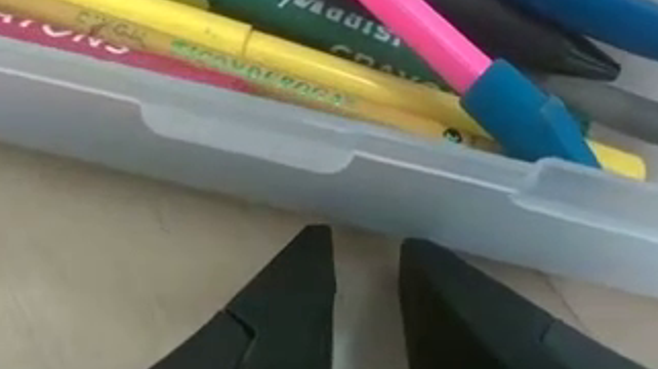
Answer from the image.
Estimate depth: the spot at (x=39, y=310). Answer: 0.106 metres
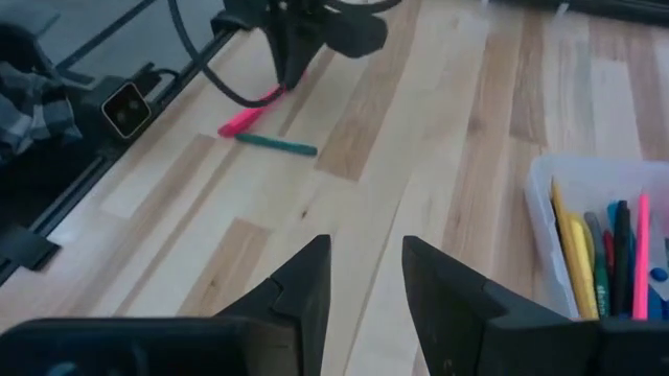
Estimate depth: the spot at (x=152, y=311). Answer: 0.258 metres
